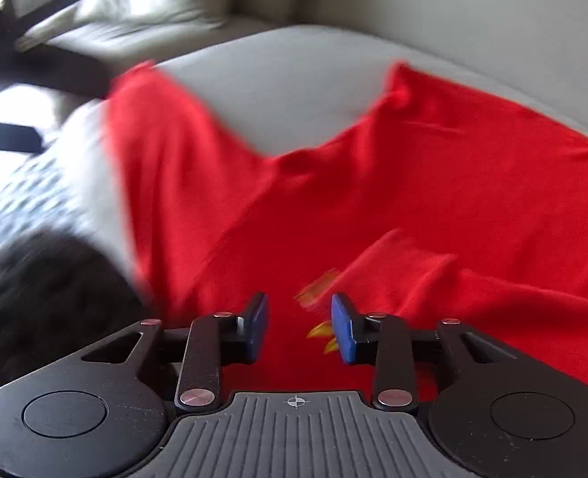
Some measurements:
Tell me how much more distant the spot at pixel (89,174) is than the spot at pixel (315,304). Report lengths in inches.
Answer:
Roughly 5.0 inches
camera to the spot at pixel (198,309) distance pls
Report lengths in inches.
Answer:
Roughly 7.3 inches
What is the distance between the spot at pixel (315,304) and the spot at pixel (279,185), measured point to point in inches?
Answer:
Roughly 3.9 inches
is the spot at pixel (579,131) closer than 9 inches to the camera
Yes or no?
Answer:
No
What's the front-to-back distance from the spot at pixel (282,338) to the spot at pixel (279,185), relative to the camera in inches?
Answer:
Roughly 2.8 inches
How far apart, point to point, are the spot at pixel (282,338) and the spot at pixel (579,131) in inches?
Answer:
Roughly 21.4 inches
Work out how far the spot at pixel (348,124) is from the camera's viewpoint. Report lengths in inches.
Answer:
Roughly 13.6 inches
